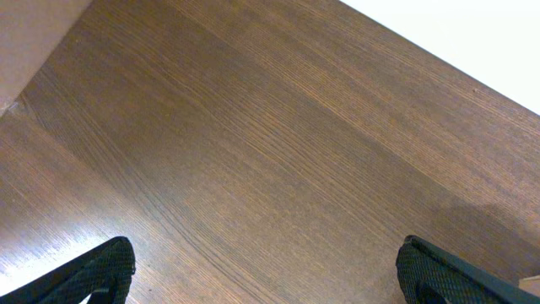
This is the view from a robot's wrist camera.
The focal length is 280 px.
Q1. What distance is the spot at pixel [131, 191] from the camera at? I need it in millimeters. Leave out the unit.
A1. 402

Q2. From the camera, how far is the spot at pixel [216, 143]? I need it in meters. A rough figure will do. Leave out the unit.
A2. 0.40

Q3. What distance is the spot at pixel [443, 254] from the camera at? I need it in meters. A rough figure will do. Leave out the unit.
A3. 0.08

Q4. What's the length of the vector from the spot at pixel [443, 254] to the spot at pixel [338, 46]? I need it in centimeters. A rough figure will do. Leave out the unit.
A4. 37

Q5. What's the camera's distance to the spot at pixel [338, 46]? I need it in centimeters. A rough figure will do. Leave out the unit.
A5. 40

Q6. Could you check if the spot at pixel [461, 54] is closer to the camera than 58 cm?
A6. Yes

